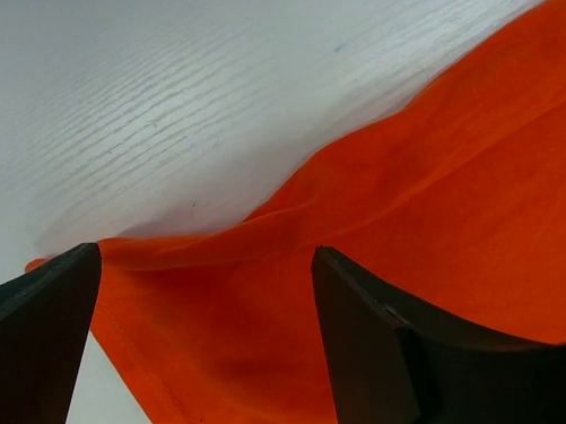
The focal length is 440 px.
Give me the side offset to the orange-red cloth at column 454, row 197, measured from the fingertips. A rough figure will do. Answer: 10 centimetres to the right
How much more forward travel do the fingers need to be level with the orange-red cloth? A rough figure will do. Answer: 3 centimetres
